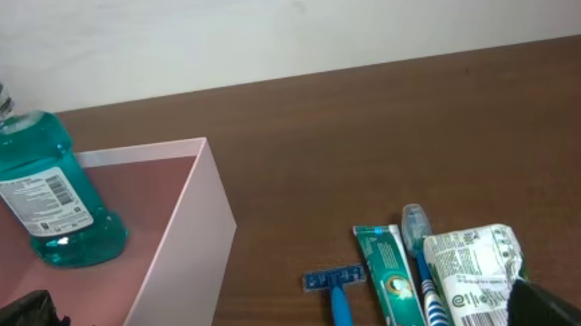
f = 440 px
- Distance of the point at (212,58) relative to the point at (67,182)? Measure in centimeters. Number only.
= 35.9
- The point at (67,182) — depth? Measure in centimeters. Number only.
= 30.6
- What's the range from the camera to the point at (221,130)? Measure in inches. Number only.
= 21.0
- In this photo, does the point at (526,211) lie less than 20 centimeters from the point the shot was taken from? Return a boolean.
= false
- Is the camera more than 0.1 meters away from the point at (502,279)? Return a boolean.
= true
